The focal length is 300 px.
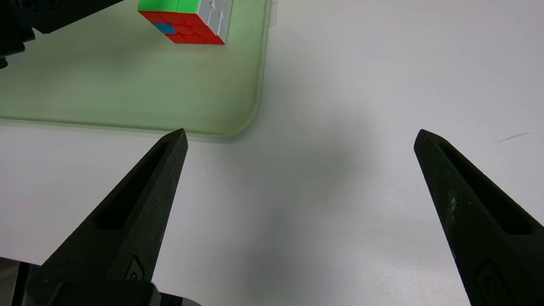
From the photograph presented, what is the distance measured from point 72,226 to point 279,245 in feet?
0.694

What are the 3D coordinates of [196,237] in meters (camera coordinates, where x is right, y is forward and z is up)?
(-0.067, 0.267, -0.075)

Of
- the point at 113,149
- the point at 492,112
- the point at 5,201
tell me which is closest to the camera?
the point at 492,112

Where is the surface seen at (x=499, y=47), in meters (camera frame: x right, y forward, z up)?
(0.177, 0.230, 0.083)

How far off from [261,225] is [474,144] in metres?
0.179

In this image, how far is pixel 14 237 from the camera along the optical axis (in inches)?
12.29

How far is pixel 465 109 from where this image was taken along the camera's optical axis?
230 millimetres

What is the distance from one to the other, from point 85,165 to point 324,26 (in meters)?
0.269

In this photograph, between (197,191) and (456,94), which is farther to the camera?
(197,191)

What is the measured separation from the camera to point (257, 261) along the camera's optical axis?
9.92 inches

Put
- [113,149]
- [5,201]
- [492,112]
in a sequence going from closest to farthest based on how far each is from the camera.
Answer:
[492,112], [113,149], [5,201]

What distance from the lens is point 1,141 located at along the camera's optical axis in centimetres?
33.1

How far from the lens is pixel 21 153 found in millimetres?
323

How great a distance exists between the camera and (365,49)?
253 mm

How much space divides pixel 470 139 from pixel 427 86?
5.2cm

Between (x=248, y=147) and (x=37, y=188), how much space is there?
23.4 cm

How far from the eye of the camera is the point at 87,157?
0.303 metres

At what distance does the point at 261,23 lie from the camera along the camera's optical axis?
27.6 centimetres

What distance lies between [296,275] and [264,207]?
0.061 meters

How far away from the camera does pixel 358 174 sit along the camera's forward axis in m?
0.242

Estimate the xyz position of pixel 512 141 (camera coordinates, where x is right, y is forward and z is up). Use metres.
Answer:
(0.180, 0.220, 0.008)

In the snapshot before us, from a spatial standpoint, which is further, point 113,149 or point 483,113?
point 113,149

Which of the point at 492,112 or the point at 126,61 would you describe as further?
the point at 126,61
